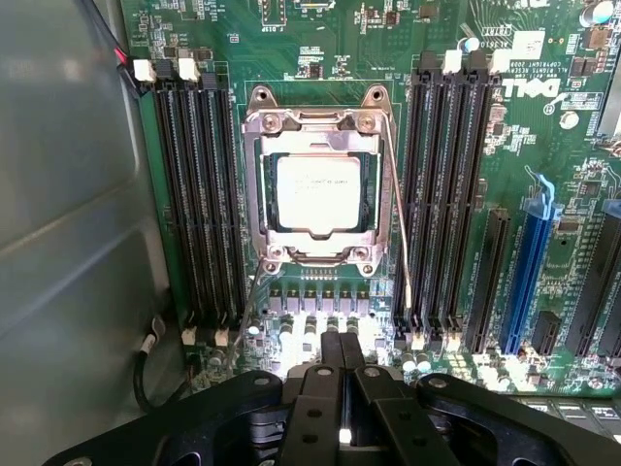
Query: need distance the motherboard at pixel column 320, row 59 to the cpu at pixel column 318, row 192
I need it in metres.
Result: The distance separating the motherboard at pixel column 320, row 59 and the cpu at pixel column 318, row 192 is roughly 0.064m.
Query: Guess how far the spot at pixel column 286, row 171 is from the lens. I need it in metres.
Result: The spot at pixel column 286, row 171 has a depth from the camera of 0.195m.
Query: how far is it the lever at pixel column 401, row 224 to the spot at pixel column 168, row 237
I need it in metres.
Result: Straight-line distance, the lever at pixel column 401, row 224 to the spot at pixel column 168, row 237: 0.132m.
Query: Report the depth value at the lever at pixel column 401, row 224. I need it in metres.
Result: Seen from the camera, the lever at pixel column 401, row 224 lies at a depth of 0.183m.
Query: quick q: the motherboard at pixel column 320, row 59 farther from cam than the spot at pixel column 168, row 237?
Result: no
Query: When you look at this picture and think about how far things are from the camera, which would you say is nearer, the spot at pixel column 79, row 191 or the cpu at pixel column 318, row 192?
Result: The spot at pixel column 79, row 191 and the cpu at pixel column 318, row 192 differ in depth, and the closer of them is the spot at pixel column 79, row 191.
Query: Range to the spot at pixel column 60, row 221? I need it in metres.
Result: From the viewpoint of this photo, the spot at pixel column 60, row 221 is 0.144m away.
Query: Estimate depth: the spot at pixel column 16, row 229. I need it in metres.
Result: The camera is separated from the spot at pixel column 16, row 229 by 0.123m.
